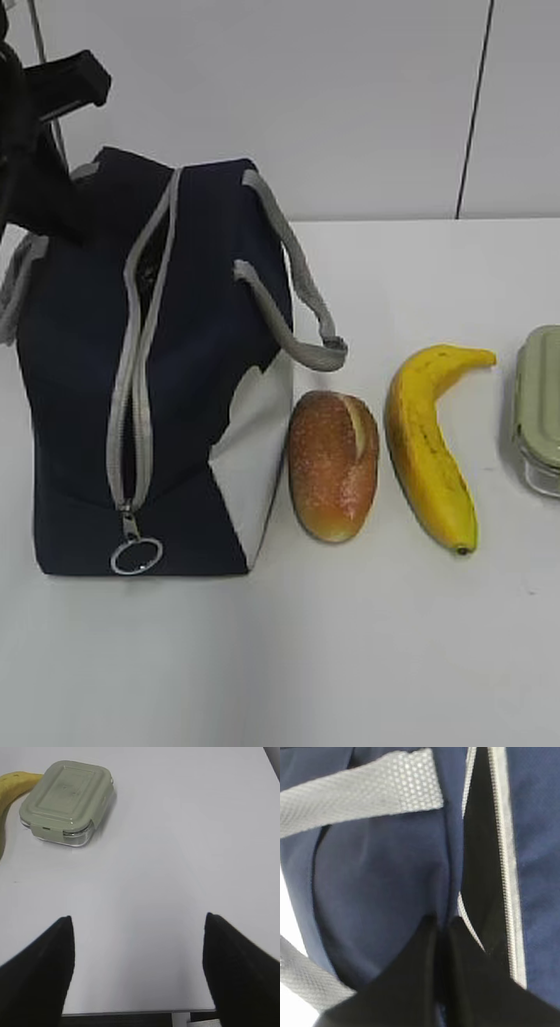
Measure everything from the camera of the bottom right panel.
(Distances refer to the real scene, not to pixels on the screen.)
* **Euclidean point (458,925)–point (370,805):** 5.3 cm
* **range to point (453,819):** 10.6 cm
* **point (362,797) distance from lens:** 11.0 cm
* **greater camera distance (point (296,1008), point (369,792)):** Point (296,1008)
